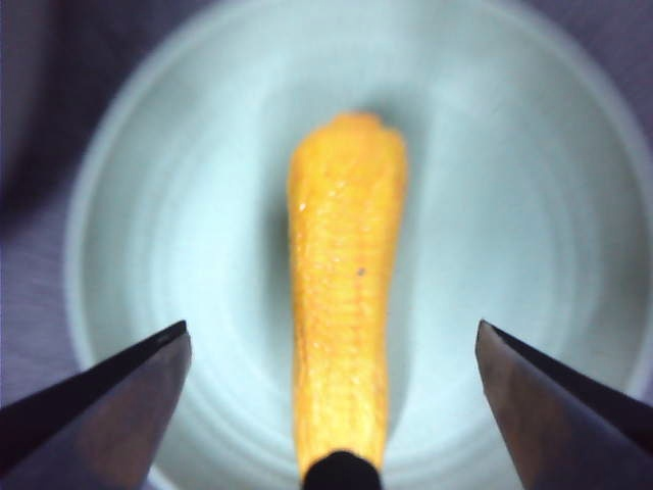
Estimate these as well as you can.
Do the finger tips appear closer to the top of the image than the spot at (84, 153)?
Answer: no
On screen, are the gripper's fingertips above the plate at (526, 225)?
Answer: no
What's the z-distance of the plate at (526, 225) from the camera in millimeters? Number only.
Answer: 174
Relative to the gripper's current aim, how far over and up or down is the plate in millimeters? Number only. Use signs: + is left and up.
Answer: -73, 16
